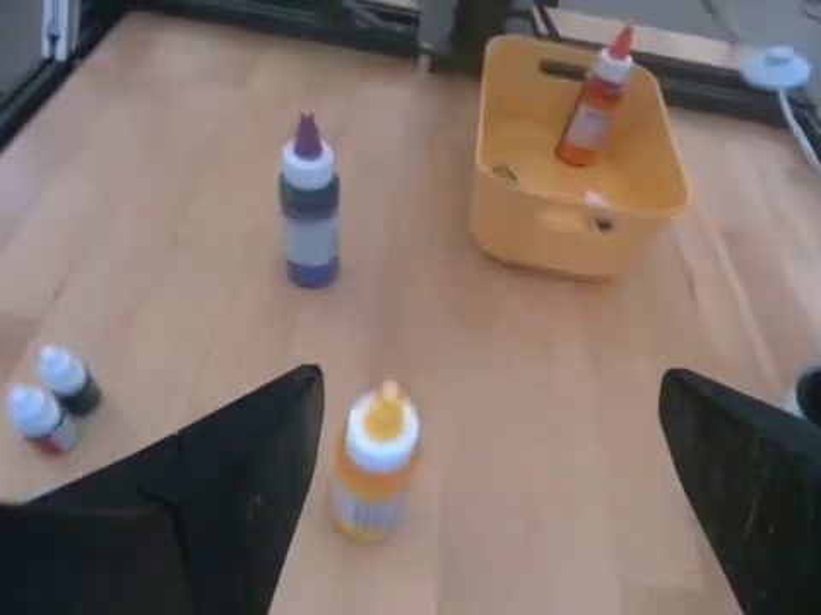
[request] Going sideways from the right border of the picture to the purple-capped bottle at 307,202, would the path cross the red-capped bottle at 592,103's horizontal position?
A) no B) yes
[reply] B) yes
[request] By the rule that equal-sized things look smaller with distance, which of two equal-sized objects at these positions would seem largest, the red-capped bottle at 592,103 or the orange-capped bottle at 373,460?
A) the red-capped bottle B) the orange-capped bottle
[reply] B) the orange-capped bottle
[request] To drag a selection box from the center of the orange-capped bottle at 373,460 to the center of the red-capped bottle at 592,103 in top-origin pixel coordinates, would the y displacement be positive or negative?
A) negative B) positive
[reply] A) negative
[request] When rendering a z-buffer whose values increase with distance from the camera, which has the larger value, the red-capped bottle at 592,103 or the orange-capped bottle at 373,460?
A) the red-capped bottle B) the orange-capped bottle
[reply] A) the red-capped bottle
[request] Which object has less sideways clearance from the picture's left border, the red-capped bottle at 592,103 or the purple-capped bottle at 307,202?
A) the red-capped bottle B) the purple-capped bottle
[reply] B) the purple-capped bottle
